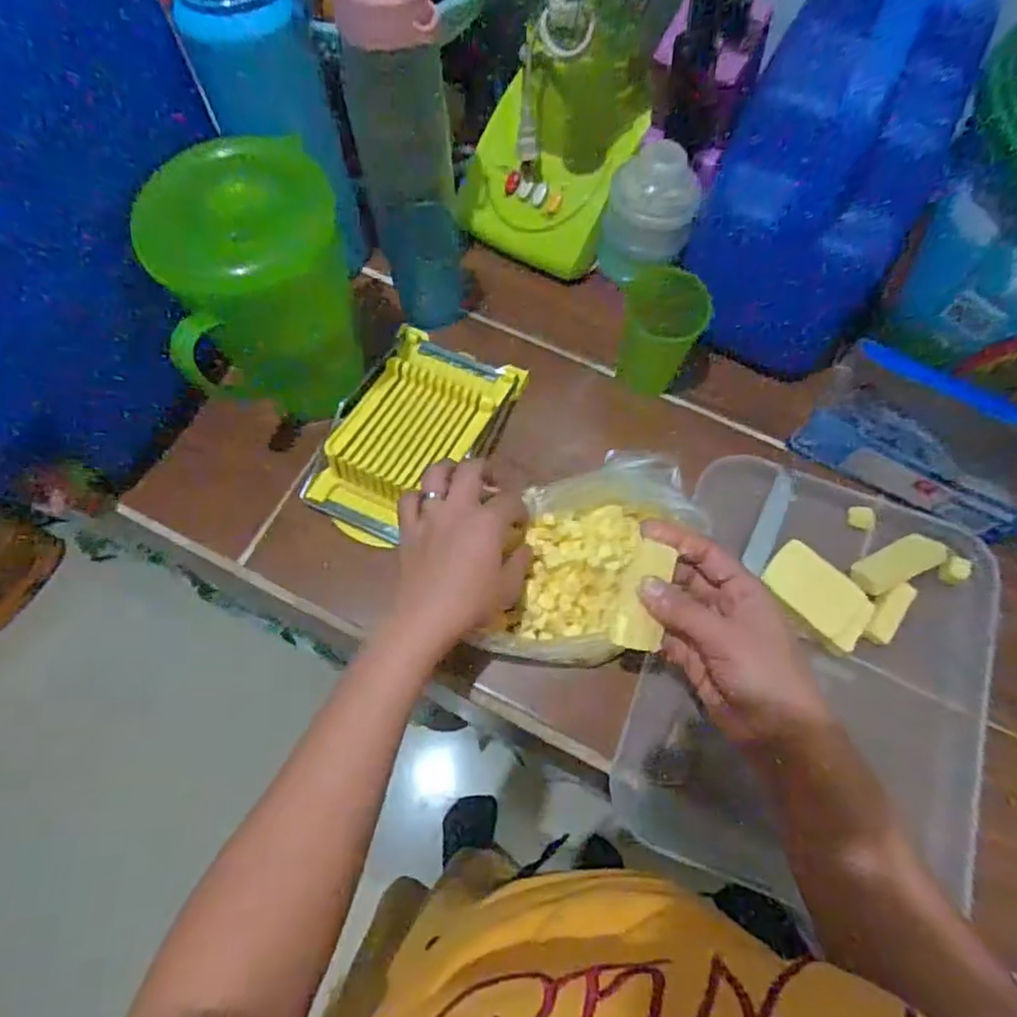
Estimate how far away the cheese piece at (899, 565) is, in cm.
51.4
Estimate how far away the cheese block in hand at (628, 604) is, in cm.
39.3
